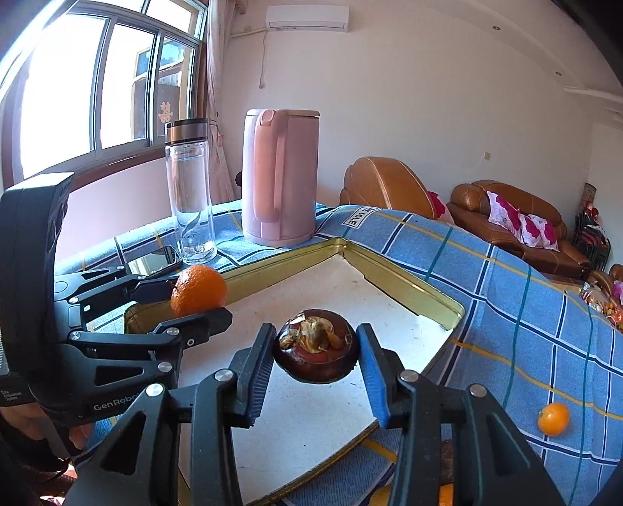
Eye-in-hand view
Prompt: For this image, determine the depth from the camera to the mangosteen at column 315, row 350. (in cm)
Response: 10.0 centimetres

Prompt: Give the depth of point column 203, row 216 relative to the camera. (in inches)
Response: 12.5 inches

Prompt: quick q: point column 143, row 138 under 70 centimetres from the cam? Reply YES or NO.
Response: NO

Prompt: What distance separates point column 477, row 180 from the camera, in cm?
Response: 213.8 centimetres

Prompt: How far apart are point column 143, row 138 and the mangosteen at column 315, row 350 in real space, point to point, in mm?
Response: 1833 millimetres

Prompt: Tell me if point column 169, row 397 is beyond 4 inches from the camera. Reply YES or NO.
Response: NO

